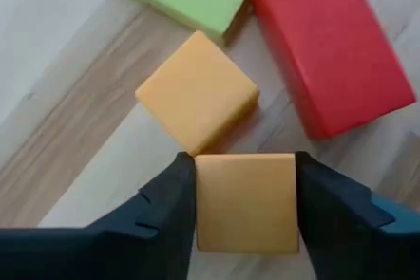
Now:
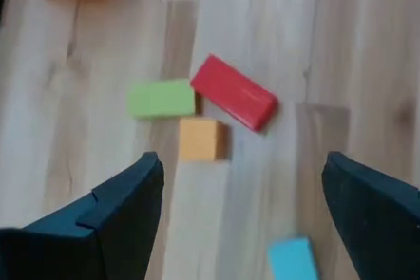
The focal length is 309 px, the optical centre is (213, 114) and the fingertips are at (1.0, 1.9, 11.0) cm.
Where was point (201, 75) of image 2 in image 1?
out of view
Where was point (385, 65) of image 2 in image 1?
out of view
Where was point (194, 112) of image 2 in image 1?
[221, 34]
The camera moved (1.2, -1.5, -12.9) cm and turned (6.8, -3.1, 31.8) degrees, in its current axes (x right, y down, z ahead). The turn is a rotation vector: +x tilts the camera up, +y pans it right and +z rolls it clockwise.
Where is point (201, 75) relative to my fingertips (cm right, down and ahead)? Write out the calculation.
Same point in image 1: out of view, so can't triangulate
Depth by eye ~ 23.6 cm
Right of the camera = (x - centre x) * depth / focal length = (201 - 213) * 23.6 / 309 = -0.9 cm
Down from the camera = (y - centre y) * depth / focal length = (75 - 114) * 23.6 / 309 = -3.0 cm
Offset = (right, down, depth) - fingertips = (-0.9, -3.0, 23.6) - (1.0, 1.9, 11.0) = (-1.9, -4.9, 12.6) cm
If I closed now, would that point be between the fingertips? no
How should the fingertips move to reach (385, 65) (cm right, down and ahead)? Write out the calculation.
Same point in image 1: out of view, so can't triangulate
Depth by eye ~ 22.8 cm
Right of the camera = (x - centre x) * depth / focal length = (385 - 213) * 22.8 / 309 = 12.7 cm
Down from the camera = (y - centre y) * depth / focal length = (65 - 114) * 22.8 / 309 = -3.6 cm
Offset = (right, down, depth) - fingertips = (12.7, -3.6, 22.8) - (1.0, 1.9, 11.0) = (11.7, -5.5, 11.8) cm
If I closed now, would that point be between the fingertips? no
